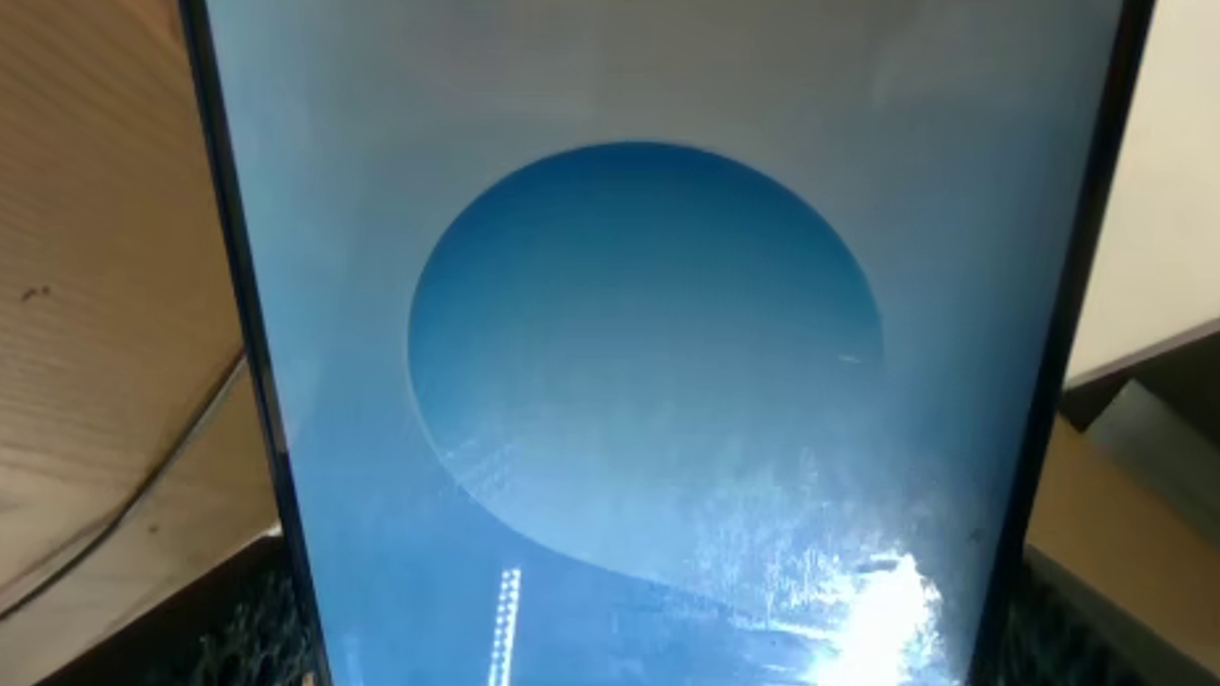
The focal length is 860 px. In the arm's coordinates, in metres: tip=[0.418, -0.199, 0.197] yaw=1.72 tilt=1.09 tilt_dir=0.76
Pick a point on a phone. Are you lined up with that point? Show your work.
Phone: at (663, 77)
Spot straight below the gripper: (647, 589)
Error right in the picture ~ 0.033 m
Error up in the picture ~ 0.036 m
Picture right, in the arm's axes = (cos(yaw), sin(yaw)) = (cos(1.72), sin(1.72)) = (-0.149, 0.989)
Picture up, in the arm's axes = (-sin(yaw), cos(yaw)) = (-0.989, -0.149)
Move = error right * picture right + error up * picture up = 0.033 * (-0.149, 0.989) + 0.036 * (-0.989, -0.149) = (-0.041, 0.027) m
Goal = tip + move = (0.418, -0.199) + (-0.041, 0.027) = (0.377, -0.172) m
Distance to move = sqrt((-0.041)**2 + 0.027**2) = 0.049 m
Lined up (within 0.02 m)? 0.049 >= 0.02, so no
